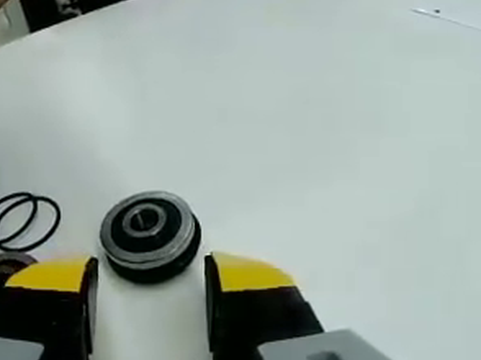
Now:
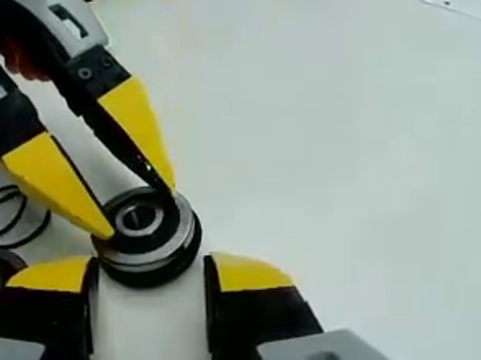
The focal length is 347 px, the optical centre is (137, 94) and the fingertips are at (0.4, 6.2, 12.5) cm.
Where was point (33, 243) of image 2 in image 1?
[44, 245]
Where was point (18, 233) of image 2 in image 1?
[31, 236]
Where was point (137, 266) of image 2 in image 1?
[140, 264]
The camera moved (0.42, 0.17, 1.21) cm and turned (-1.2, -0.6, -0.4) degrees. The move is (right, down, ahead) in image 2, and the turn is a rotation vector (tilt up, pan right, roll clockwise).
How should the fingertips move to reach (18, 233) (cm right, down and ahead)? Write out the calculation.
Same point in image 1: (31, 236)
Lens distortion: large, but it mostly cancels out here
With the camera's turn undone = (31, 236) rotated by (1.2, 0.6, 0.4) degrees = (35, 226)
Parallax in x = 35 - 18 = 17 px
Pixels from centre = 35 - 137 = -102 px
Depth = (focal length * move right - pixels from centre * move ahead) / parallax = (347 * 0.42 - (-102) * 1.21) / 17 = (145.74 - (-123.42)) / 17 = 269.16 / 17 = 15.8 cm
Right of the camera ≈ -6.0 cm
Down from the camera ≈ 7.0 cm
Offset = (right, down, depth) - fingertips = (-6.0, 7.0, 15.8) - (0.4, 6.2, 12.5) = (-6.4, 0.8, 3.3) cm
Between the fingers? no
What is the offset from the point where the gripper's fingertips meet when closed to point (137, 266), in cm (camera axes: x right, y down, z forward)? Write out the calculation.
Same point in image 1: (140, 264)
Lens distortion: too large to triangulate
Depth by eye ≈ 11.2 cm
Right of the camera ≈ 0.0 cm
Down from the camera ≈ 6.1 cm
Offset = (right, down, depth) - fingertips = (0.0, 6.1, 11.2) - (0.4, 6.2, 12.5) = (-0.4, -0.1, -1.3) cm
Between the fingers? yes
